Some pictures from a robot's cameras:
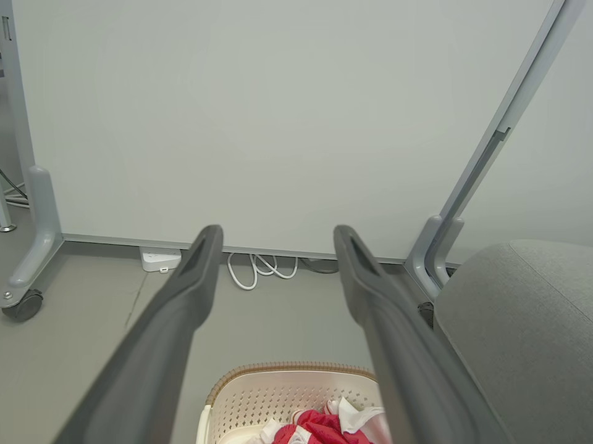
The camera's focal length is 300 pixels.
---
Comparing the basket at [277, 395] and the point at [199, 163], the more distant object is the point at [199, 163].
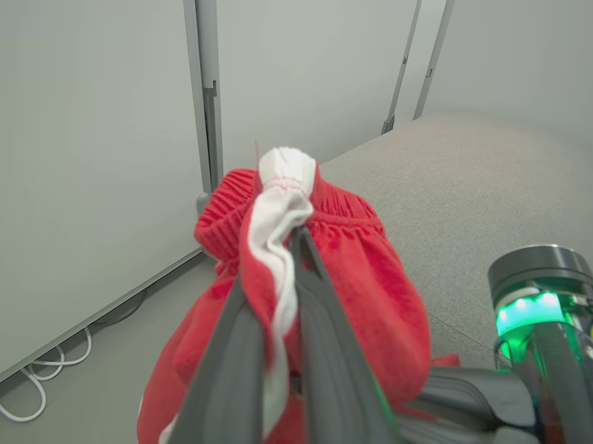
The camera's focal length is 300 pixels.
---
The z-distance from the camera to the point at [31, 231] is 18.5 in.
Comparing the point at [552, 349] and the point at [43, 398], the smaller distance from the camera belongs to the point at [552, 349].
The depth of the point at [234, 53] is 25.3 in.
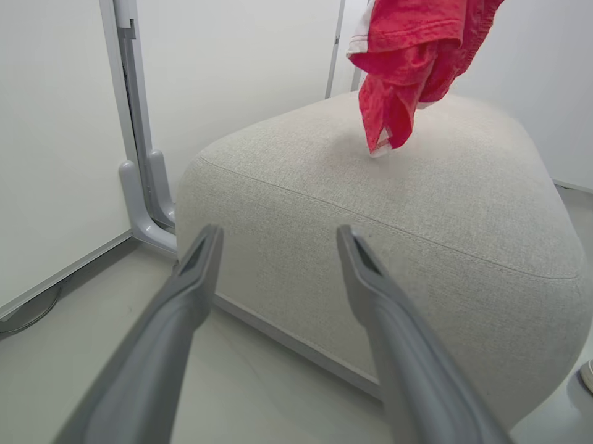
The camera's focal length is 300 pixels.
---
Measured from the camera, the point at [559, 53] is 40.5 in away.
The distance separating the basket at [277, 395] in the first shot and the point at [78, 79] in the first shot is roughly 24.8 in.
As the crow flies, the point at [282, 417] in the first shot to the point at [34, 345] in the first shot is 18.3 in.
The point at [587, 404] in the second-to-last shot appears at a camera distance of 3.6 in.
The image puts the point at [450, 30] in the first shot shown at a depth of 22.1 in.
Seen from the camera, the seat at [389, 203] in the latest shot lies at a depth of 13.7 in.
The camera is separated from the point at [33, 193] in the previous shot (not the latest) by 17.7 in.
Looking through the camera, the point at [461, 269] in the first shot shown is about 25.4 in away.
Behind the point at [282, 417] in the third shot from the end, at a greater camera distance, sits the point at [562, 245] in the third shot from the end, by 3.3 in.
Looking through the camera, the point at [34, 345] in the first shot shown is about 20.6 in away.
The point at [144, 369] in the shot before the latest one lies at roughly 24.6 in from the camera.
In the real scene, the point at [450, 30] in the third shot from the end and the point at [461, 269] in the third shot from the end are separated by 18.8 in, point to point.
